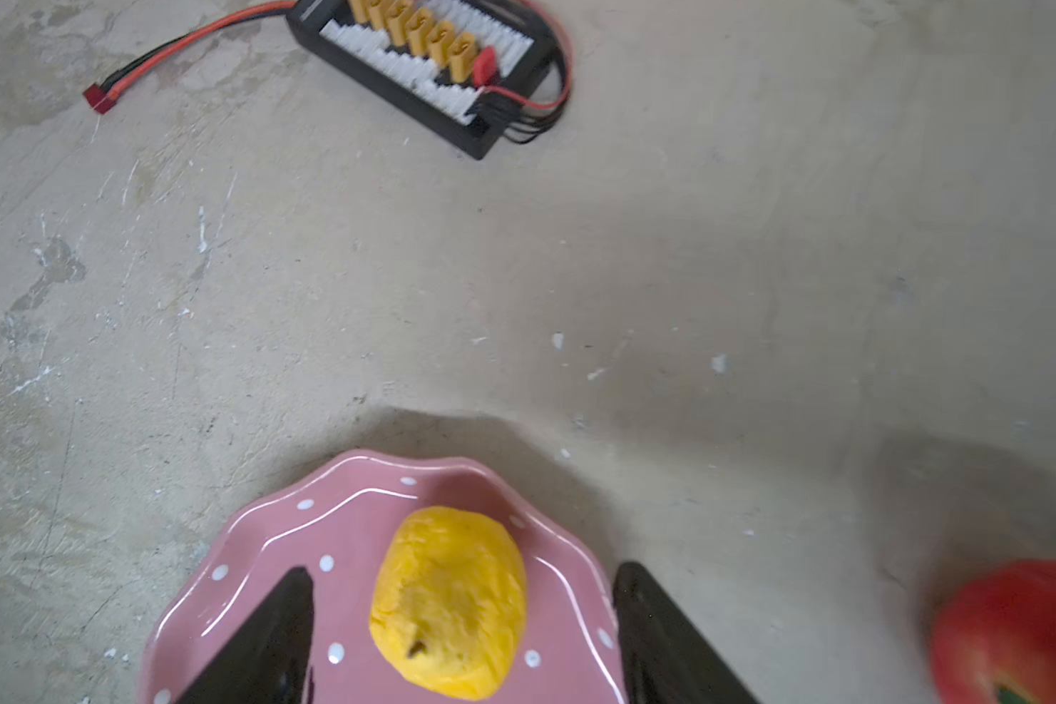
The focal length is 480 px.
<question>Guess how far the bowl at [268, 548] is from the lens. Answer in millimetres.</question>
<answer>202 millimetres</answer>
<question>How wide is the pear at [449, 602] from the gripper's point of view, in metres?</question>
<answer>0.051 metres</answer>
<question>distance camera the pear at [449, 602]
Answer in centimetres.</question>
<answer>14.6 centimetres</answer>
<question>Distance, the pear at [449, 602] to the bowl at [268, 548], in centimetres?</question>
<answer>9.6 centimetres</answer>
